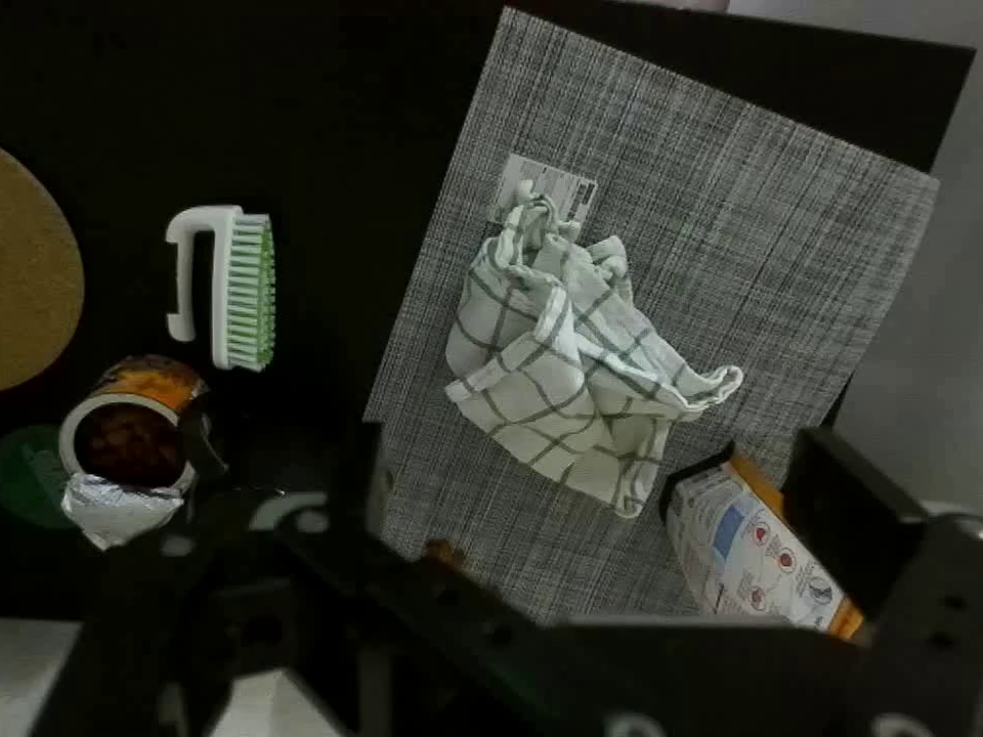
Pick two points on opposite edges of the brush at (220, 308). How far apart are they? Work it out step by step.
Real size ≈ 10.2 cm
Edges: (219, 206), (222, 369)
Size in the image = √((222 − 219)² + (369 − 206)²) = 163 px
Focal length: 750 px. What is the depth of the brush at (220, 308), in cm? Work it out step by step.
Depth = focal length × real size / size in the image = 750 × 10.2 / 163 = 46.9 cm
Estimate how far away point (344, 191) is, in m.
0.476
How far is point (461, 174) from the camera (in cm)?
47.4
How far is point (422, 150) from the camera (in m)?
0.467
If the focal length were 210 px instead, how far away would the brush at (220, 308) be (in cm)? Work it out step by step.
Depth = focal length × real size / size in the image = 210 × 10.2 / 163 = 13.1 cm
